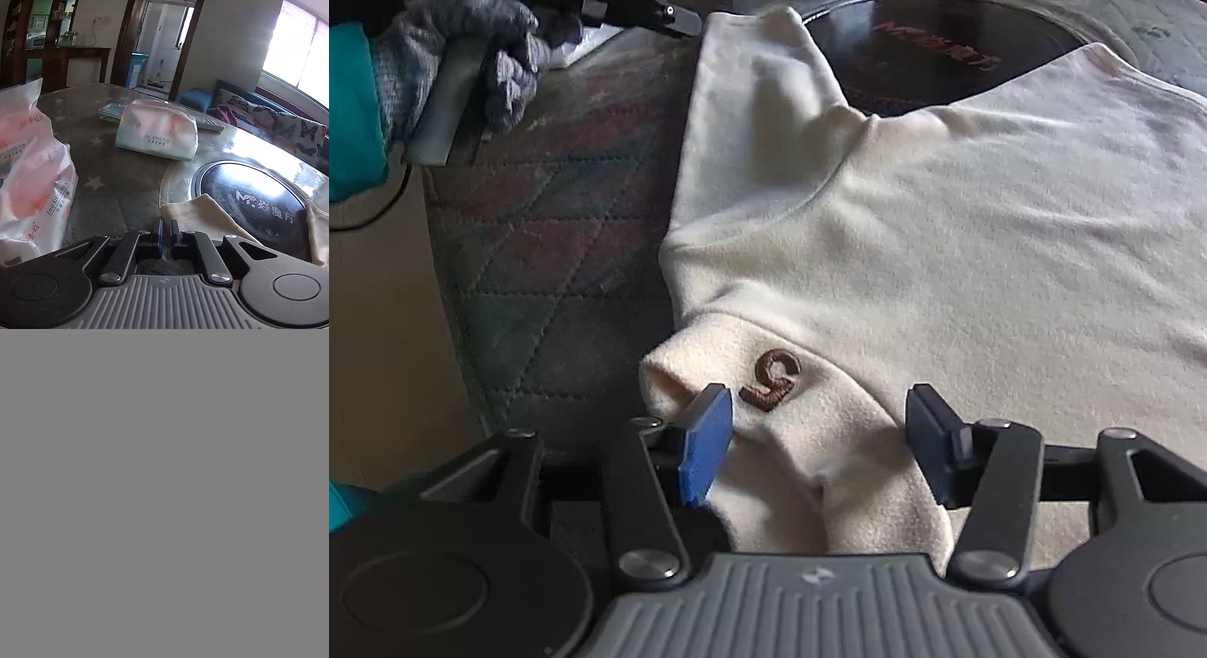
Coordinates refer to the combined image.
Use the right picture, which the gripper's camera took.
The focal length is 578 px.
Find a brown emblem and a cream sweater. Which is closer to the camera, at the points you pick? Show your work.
Brown emblem: pixel (774, 378), depth ≈ 18.0 cm
Cream sweater: pixel (1035, 217), depth ≈ 23.7 cm
Compare the depths: 18.0 < 23.7
Answer: brown emblem
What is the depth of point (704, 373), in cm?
17.4
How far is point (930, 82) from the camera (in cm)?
34.8
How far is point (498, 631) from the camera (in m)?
0.041
